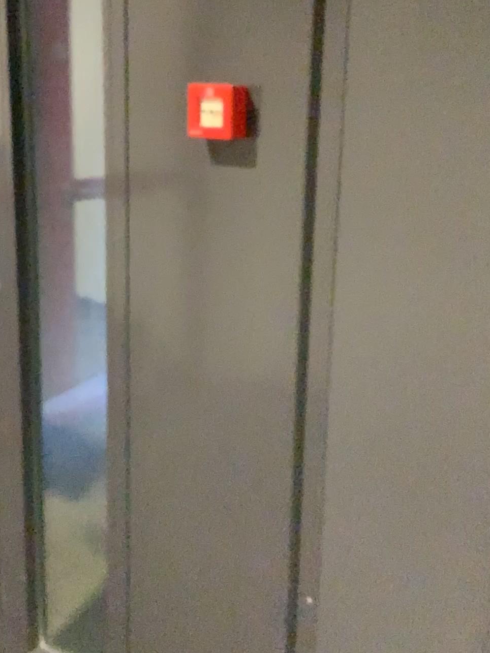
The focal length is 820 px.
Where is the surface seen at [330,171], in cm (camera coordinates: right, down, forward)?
(13, -24, 129)

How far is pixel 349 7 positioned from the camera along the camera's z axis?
3.95 feet

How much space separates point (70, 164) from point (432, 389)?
7.88 feet

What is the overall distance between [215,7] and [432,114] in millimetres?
405

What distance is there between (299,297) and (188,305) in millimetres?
232

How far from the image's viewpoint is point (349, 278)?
4.34 feet

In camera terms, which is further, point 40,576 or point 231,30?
point 40,576

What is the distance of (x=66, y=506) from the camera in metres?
2.03

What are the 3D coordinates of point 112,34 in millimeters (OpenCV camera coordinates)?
(-238, -525, 1439)

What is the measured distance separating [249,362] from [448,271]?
389mm

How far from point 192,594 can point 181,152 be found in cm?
86

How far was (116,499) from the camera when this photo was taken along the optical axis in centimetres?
173

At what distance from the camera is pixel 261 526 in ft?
4.97

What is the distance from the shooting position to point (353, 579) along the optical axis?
4.77 feet

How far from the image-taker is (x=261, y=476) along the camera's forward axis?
1486mm

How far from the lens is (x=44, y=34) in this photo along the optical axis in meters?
3.09

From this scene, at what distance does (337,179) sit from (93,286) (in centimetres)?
237

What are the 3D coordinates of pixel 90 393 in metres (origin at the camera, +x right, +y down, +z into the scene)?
(-0.66, 0.28, 3.51)

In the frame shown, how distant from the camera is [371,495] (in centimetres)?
140
